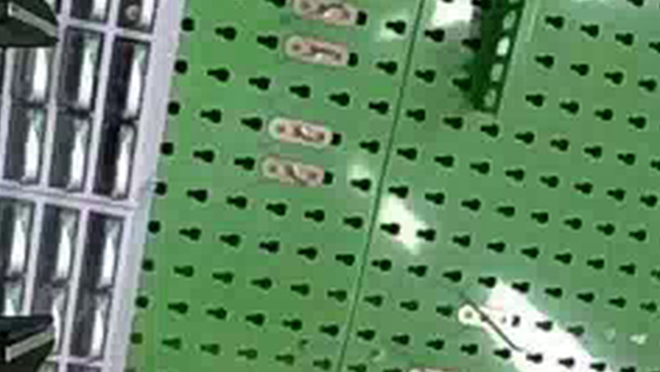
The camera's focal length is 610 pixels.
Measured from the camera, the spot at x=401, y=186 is 764mm away.
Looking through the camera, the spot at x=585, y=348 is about 854mm away.
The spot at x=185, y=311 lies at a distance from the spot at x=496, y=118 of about 453mm.
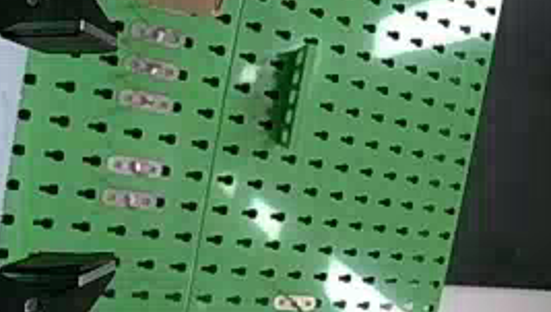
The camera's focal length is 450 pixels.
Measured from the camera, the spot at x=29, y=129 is 633mm away.
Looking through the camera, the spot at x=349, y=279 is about 800mm away.
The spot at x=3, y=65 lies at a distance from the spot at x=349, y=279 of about 618mm.
